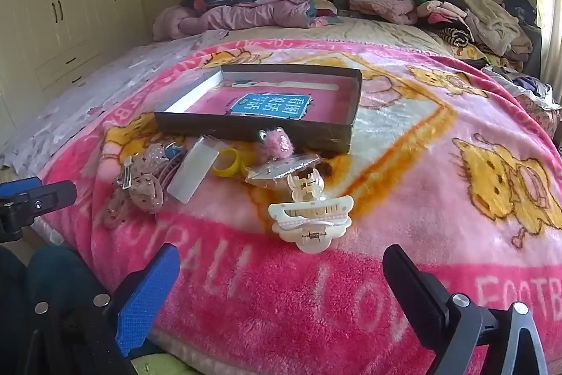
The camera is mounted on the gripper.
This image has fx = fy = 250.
the pink fuzzy frog clip at (275,146)_width (cm) = 3.4
est. distance the pink fuzzy frog clip at (275,146) to the pink fleece blanket at (449,173) (cm) = 20.9
depth of the pink fleece blanket at (449,173) (cm) = 25.0
